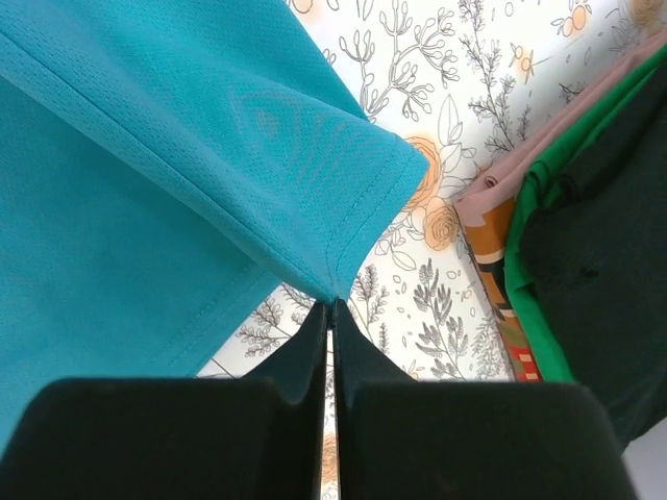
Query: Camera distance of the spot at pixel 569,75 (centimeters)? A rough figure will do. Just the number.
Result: 25
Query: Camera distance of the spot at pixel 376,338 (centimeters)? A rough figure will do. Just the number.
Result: 24
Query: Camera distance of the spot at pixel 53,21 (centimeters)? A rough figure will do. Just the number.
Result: 12
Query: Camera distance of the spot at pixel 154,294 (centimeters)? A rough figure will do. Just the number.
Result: 17
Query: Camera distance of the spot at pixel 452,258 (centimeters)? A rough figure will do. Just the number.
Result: 25
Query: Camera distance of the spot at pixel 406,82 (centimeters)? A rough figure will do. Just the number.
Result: 20
